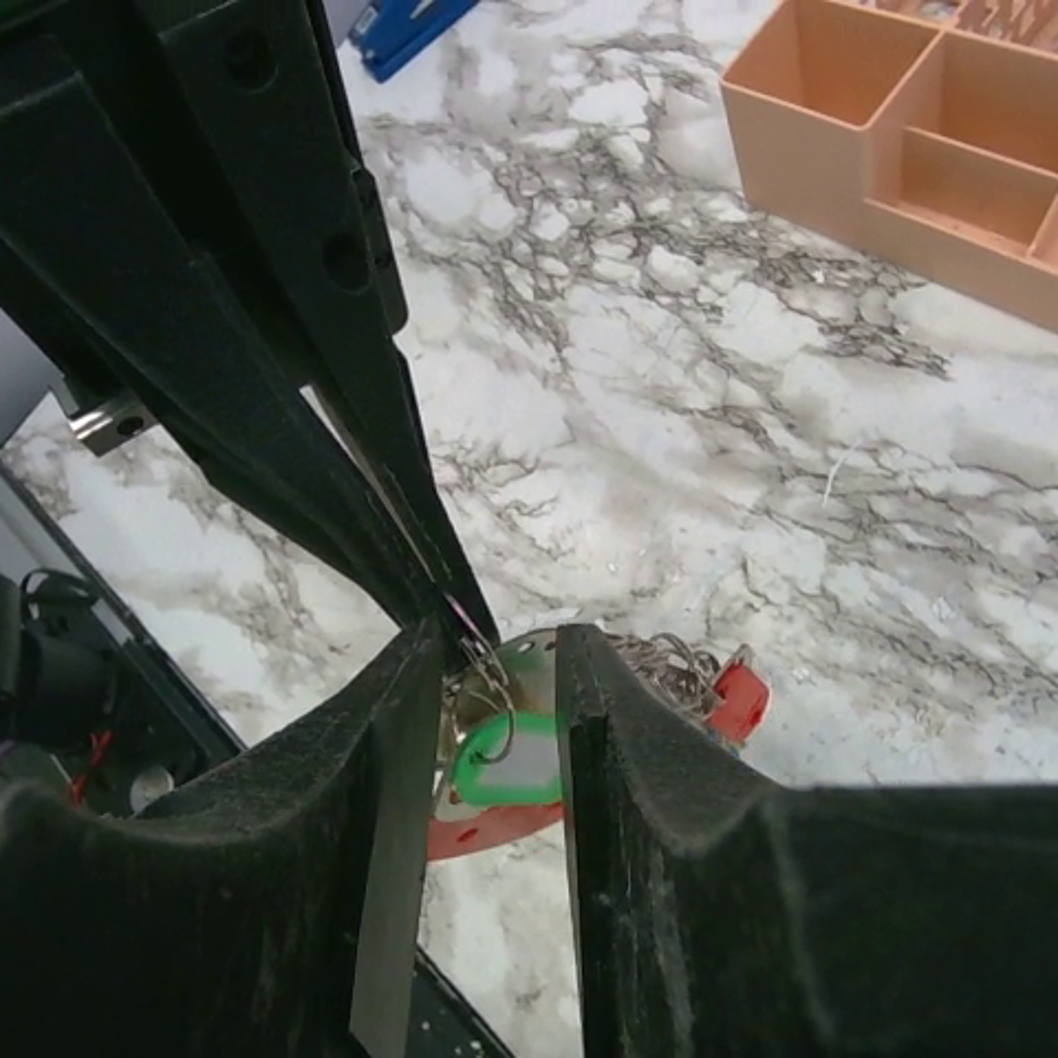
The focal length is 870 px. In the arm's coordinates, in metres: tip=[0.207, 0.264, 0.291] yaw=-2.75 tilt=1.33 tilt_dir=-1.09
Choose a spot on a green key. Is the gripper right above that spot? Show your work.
Green key: at (503, 761)
Spot straight below the gripper: (736, 813)
Gap right in the image ≈ -0.015 m
Gap up in the image ≈ -0.013 m, after correcting for the viewing angle (in raw pixels, the point is above the landing spot)
Image right, in the arm's axes = (cos(yaw), sin(yaw)) = (cos(-2.75), sin(-2.75)) = (-0.924, -0.382)
Image up, in the arm's axes = (-sin(yaw), cos(yaw)) = (0.382, -0.924)
Move = gap right × image right + gap up × image up = -0.015 × (-0.924, -0.382) + (-0.013) × (0.382, -0.924) = (0.009, 0.018) m
New position = tip + move = (0.207, 0.264) + (0.009, 0.018) = (0.216, 0.282) m
Distance to move = √(0.009² + 0.018²) = 0.02012 m
Lined up (within 0.02 m)? 0.02012 ≥ 0.02, so no
